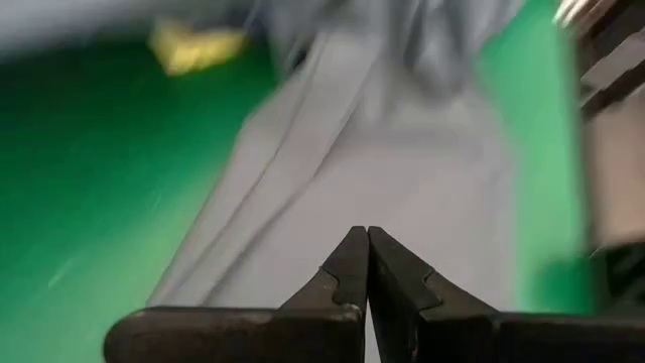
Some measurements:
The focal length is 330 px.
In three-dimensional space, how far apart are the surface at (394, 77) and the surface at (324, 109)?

7.0 centimetres

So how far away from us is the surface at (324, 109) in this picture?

23.5 centimetres

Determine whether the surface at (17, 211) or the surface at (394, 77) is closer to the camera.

The surface at (17, 211)

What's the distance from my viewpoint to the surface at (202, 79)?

23.3 centimetres

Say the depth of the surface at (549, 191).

24.0 centimetres

